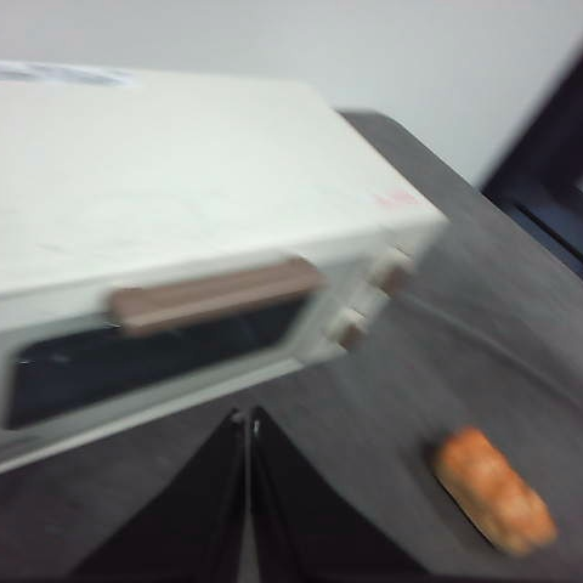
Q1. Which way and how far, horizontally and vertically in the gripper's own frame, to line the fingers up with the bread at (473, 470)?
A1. 19.5 cm right; 24.4 cm down

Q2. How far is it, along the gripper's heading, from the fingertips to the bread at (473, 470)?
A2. 29.3 cm

